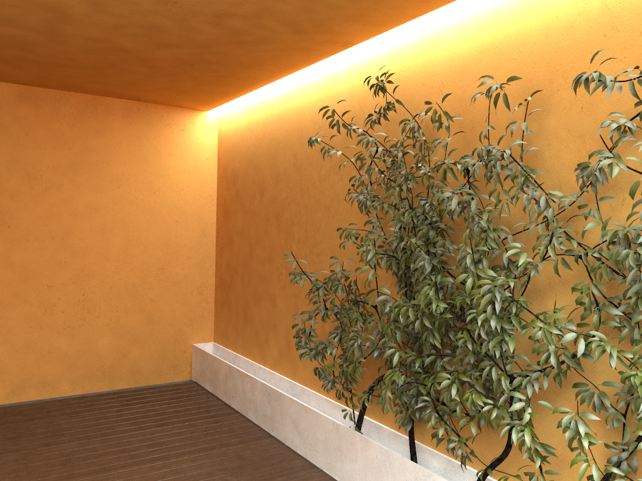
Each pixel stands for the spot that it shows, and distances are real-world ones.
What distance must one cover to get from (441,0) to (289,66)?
1.61m

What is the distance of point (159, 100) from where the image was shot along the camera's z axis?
18.8 feet

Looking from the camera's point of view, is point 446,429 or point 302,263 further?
point 302,263

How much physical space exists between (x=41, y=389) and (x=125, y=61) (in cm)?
324

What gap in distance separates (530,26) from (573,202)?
3.21 feet

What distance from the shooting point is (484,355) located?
2698mm

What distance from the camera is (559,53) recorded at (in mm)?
2675

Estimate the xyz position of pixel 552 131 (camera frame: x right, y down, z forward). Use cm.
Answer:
(113, -53, 270)

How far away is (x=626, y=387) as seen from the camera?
7.46 feet

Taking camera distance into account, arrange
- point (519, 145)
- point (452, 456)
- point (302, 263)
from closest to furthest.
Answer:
point (519, 145) → point (452, 456) → point (302, 263)

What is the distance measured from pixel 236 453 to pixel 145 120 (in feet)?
11.5

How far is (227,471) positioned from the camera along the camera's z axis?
3.87 meters

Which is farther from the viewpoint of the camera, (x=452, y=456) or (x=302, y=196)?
(x=302, y=196)

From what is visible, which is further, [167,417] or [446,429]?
[167,417]

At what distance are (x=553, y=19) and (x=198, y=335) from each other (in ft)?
15.8

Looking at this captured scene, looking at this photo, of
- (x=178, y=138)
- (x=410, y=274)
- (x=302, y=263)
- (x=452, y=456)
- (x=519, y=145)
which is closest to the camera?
(x=519, y=145)

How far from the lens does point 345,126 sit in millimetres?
3676

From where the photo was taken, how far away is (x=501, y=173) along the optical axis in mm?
2959

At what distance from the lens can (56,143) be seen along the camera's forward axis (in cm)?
539

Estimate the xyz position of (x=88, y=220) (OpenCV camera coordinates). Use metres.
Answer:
(-2.33, -0.20, 5.56)

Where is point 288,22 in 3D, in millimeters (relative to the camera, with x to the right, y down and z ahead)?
(-206, -1360, 3471)

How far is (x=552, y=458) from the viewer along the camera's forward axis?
2685 millimetres

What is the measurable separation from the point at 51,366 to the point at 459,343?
14.4 feet
